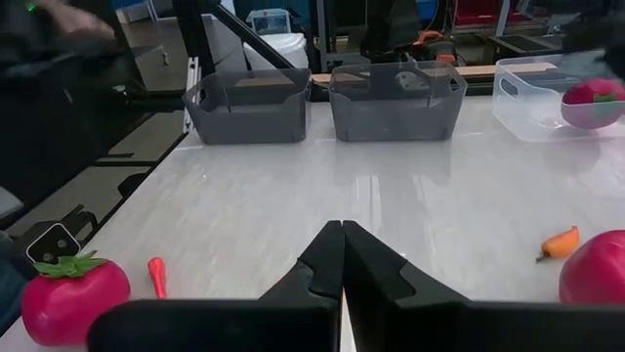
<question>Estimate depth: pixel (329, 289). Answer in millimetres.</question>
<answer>61 millimetres</answer>
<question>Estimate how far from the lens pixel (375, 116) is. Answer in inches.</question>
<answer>18.1 inches</answer>
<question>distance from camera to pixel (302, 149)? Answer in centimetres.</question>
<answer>49.3 centimetres</answer>
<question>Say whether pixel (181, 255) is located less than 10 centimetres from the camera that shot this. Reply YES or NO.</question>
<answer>NO</answer>
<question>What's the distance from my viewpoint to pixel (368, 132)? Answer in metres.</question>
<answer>0.478 metres</answer>
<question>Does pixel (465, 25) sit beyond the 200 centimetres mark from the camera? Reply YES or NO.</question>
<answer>YES</answer>
